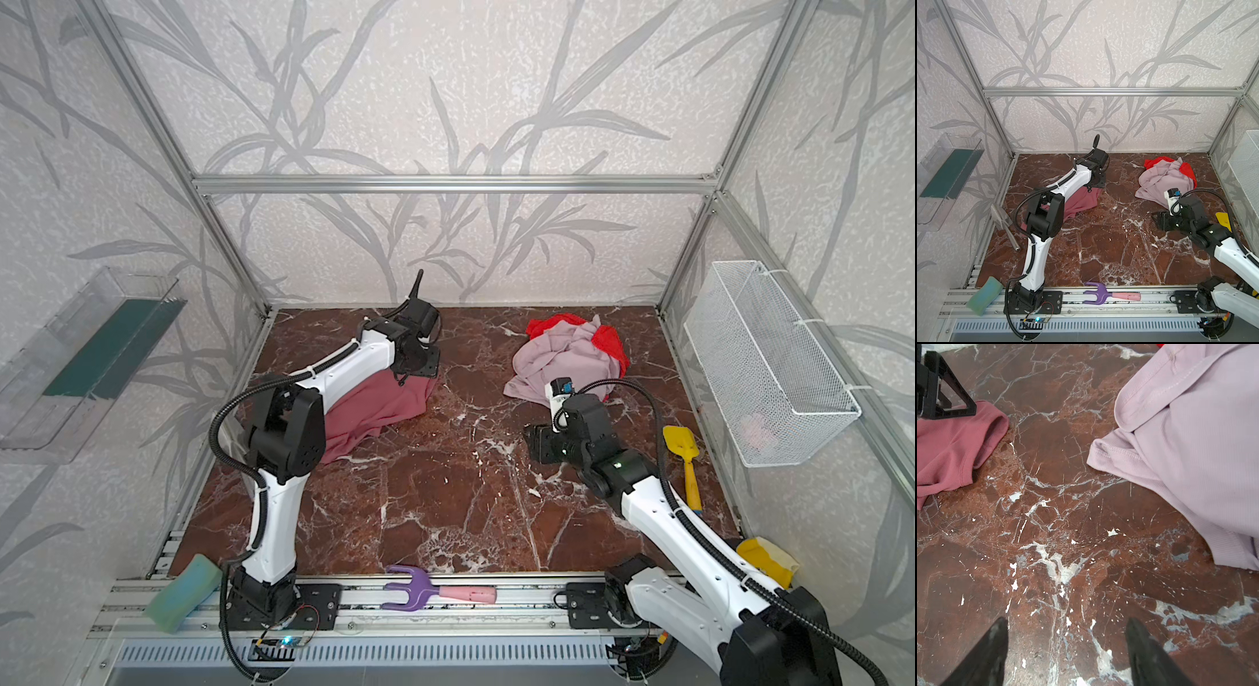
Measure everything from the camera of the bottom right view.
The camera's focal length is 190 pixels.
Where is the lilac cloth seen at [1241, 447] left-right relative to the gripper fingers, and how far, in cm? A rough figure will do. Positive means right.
14
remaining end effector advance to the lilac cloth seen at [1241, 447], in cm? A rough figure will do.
10
